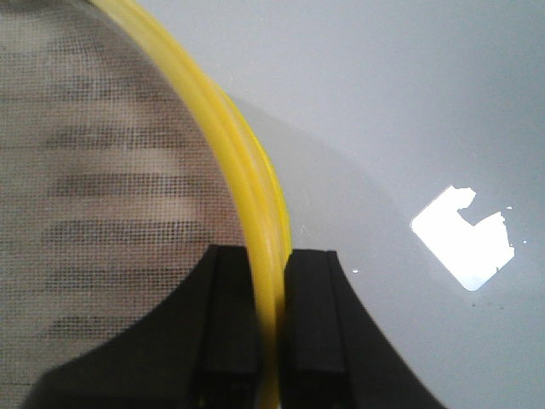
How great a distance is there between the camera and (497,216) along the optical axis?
0.758 feet

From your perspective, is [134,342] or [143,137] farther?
[143,137]

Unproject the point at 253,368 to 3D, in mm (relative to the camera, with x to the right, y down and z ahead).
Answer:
(-3, 31, 72)

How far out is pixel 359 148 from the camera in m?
0.23

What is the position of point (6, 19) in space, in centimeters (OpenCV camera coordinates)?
(-10.1, -6.3, 15.9)

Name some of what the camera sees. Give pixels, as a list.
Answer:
- mesh liner [102,170]

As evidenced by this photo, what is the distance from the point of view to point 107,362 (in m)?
0.07

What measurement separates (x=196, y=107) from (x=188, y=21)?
0.16 m

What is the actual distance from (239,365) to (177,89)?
0.221ft

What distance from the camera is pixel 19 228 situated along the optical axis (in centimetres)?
15.6

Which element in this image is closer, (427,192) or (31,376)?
(31,376)

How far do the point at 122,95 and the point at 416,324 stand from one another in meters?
0.19

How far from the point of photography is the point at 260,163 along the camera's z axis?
0.349 feet

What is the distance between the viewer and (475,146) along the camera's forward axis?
23.3cm

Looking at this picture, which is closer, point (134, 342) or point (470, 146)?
point (134, 342)

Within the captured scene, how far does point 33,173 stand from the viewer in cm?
15.8

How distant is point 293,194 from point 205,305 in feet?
0.51

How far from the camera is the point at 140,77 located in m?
0.15
